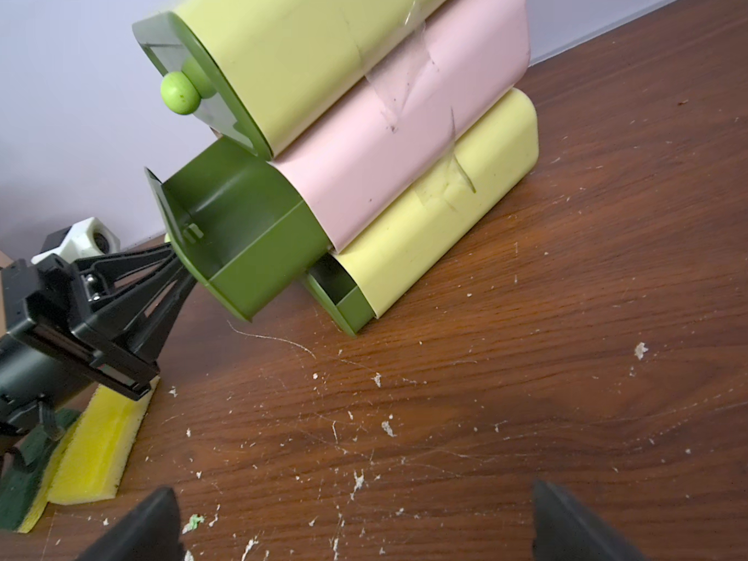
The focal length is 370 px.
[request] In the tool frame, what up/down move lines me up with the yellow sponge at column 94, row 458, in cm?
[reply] down 19.9
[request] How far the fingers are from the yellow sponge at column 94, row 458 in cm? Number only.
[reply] 36.0
